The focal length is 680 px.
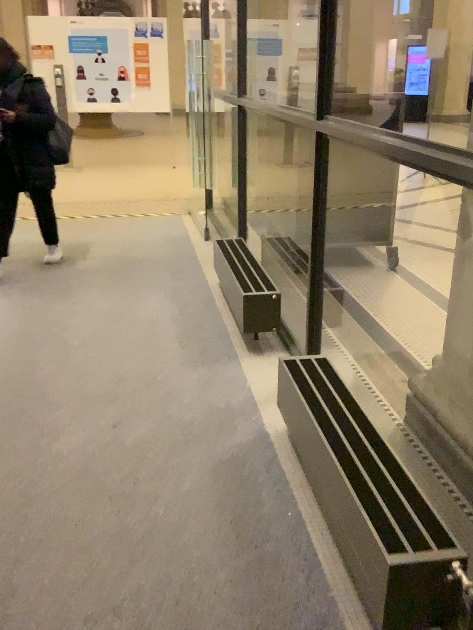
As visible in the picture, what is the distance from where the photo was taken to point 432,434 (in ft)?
7.10

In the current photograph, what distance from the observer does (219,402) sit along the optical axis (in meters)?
2.91

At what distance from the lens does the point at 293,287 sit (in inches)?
141

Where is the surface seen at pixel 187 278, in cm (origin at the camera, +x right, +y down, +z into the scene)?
(-33, -25, 460)

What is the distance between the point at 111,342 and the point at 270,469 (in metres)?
1.44

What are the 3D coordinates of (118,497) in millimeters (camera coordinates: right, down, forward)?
(-397, 613, 2264)

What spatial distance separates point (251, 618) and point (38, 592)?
59cm

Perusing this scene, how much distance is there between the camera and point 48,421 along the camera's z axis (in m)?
2.75

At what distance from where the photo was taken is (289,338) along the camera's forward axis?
297 centimetres

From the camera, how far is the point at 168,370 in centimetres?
322

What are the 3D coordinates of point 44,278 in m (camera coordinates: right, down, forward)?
(-1.30, -0.25, 4.62)

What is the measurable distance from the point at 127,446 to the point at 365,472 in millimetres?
1040

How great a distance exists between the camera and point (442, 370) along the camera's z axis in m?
2.56

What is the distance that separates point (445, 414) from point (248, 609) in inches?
43.7

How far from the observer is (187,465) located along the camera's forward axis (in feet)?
8.02

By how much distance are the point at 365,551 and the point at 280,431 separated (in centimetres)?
98

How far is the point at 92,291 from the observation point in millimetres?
4340

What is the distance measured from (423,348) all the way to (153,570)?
1.94 meters
